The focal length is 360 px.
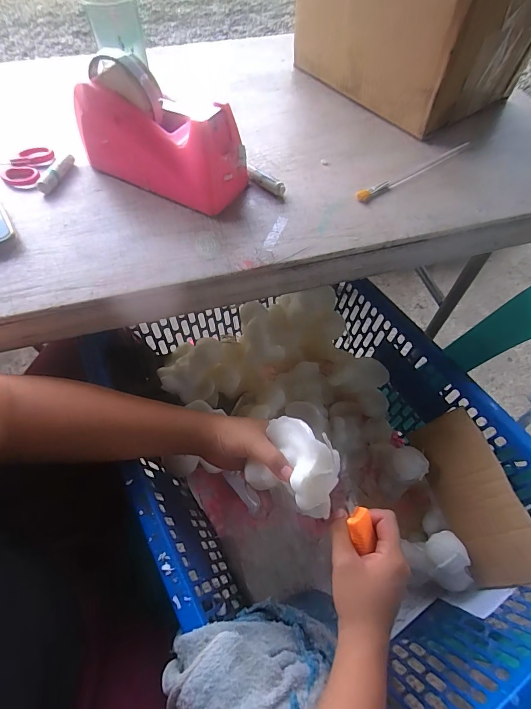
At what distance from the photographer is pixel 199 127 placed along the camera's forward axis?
13.37 inches

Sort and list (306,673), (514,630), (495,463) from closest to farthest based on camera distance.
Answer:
(306,673) < (514,630) < (495,463)

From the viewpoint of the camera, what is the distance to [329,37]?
0.542m

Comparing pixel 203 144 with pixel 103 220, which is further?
pixel 103 220

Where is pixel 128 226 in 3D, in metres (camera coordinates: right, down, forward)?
(-0.148, -0.139, 0.391)

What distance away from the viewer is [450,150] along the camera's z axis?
1.565 feet

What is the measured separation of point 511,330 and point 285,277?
32.2 cm

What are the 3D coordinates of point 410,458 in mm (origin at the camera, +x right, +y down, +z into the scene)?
(197, 142, 490)

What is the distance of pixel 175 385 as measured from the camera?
54.2 cm

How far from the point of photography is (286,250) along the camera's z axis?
38.3 centimetres

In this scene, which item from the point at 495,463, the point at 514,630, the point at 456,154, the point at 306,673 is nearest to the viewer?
the point at 306,673

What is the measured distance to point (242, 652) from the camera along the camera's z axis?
30.7 centimetres

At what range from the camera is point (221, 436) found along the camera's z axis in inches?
15.01

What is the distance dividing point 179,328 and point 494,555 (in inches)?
20.11

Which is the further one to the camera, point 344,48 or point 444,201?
point 344,48

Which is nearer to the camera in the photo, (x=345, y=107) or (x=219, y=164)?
(x=219, y=164)

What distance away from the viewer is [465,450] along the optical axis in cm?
45.3

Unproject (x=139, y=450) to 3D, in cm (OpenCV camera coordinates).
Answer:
(-13.3, 10.0, 37.8)

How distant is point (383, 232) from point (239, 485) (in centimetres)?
39.8

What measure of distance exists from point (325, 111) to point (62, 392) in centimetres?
53.1

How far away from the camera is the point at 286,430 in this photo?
0.375 m

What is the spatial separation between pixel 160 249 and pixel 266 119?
0.297 metres

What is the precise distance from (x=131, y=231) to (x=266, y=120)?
28.9 cm
